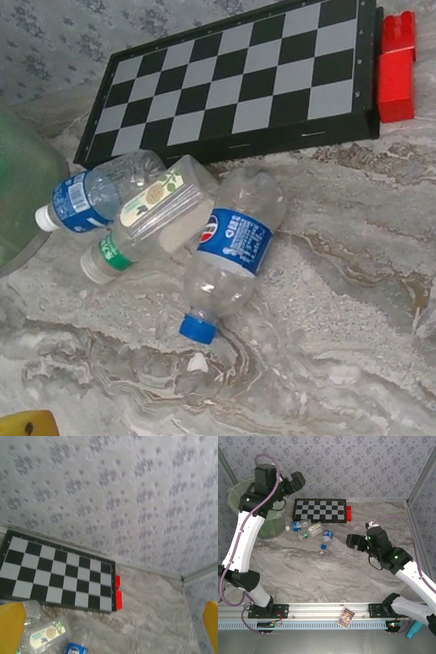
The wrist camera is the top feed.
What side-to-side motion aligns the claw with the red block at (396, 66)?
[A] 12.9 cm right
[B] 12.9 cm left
[A] 12.9 cm right

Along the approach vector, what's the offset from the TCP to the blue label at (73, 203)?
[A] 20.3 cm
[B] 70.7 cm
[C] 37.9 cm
[C] 37.9 cm

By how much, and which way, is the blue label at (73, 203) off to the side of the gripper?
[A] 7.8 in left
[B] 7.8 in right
[A] 7.8 in left

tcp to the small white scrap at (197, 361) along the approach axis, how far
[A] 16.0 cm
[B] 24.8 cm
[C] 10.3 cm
[B] 24.8 cm

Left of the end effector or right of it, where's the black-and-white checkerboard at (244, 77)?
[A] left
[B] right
[A] left

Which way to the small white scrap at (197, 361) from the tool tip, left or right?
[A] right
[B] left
[B] left

